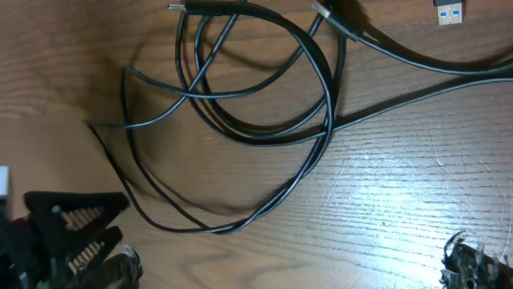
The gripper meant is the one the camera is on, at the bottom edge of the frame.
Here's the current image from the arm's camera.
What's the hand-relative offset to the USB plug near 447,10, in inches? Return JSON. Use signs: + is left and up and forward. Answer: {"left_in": -3.5, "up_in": 3.1, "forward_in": 4.6}
